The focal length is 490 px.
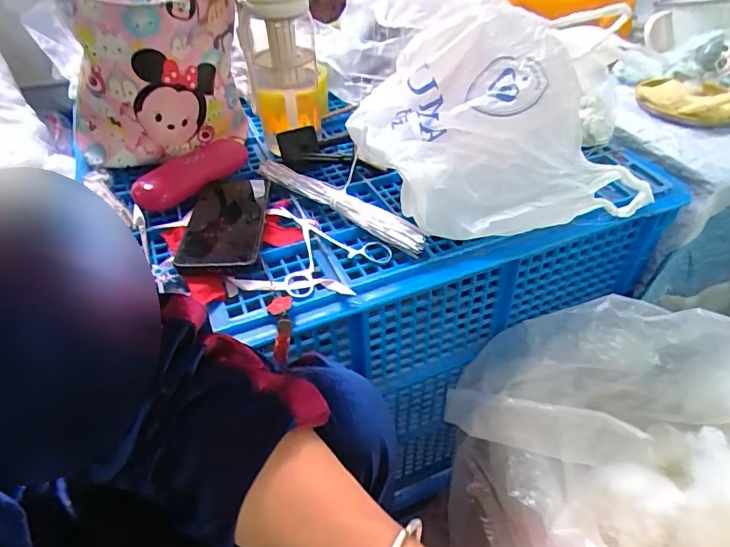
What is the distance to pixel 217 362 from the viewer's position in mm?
323

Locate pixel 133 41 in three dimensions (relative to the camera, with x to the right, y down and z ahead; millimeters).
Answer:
(-231, -233, 488)

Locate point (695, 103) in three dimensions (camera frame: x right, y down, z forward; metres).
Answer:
(0.439, -0.226, 0.648)

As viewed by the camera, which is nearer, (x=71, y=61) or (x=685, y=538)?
(x=685, y=538)

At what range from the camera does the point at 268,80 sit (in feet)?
2.17

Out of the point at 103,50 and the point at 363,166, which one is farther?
the point at 363,166

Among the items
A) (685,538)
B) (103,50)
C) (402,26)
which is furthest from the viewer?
(402,26)

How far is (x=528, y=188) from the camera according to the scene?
19.01 inches

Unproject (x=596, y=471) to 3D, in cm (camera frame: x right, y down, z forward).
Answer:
(23.7, 20.3, 49.9)

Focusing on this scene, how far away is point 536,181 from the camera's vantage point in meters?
0.48

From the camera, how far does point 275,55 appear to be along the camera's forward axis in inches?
24.07

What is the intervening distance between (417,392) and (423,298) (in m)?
0.16

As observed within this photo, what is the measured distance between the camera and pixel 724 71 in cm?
72.1

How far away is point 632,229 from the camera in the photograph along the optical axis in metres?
0.57

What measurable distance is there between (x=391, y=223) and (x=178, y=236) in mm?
223

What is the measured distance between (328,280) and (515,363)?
0.22 m

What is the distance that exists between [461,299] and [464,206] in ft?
0.32

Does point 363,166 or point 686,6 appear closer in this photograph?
point 363,166

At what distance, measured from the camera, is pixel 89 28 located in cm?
48.2

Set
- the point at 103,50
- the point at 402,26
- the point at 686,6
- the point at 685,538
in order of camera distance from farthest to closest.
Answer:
1. the point at 686,6
2. the point at 402,26
3. the point at 103,50
4. the point at 685,538

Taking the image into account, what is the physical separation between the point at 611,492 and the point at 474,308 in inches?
8.84

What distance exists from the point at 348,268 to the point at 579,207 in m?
0.24

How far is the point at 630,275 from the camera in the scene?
0.63 metres
